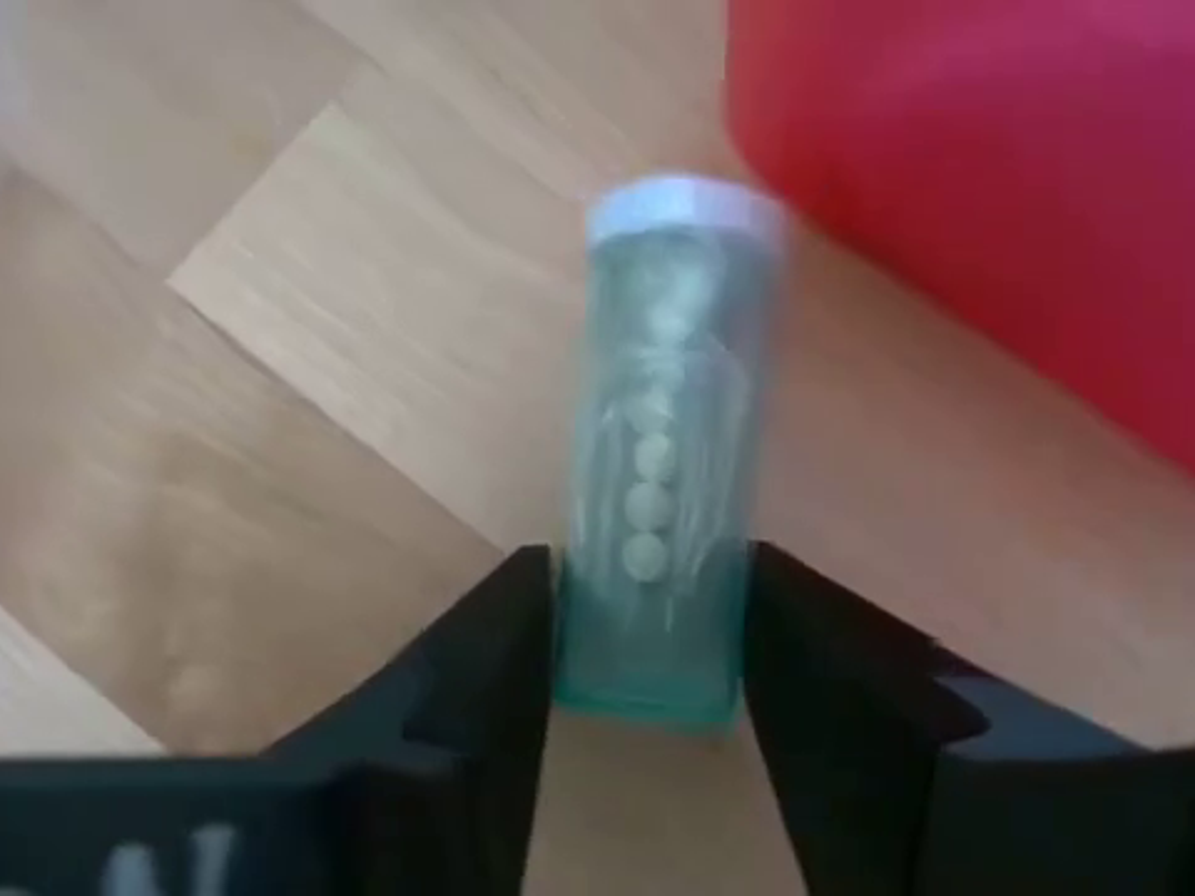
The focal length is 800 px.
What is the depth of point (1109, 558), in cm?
11.0
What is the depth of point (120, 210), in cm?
12.0
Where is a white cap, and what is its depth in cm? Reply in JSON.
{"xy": [670, 200], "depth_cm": 10.4}
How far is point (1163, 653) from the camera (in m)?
0.11
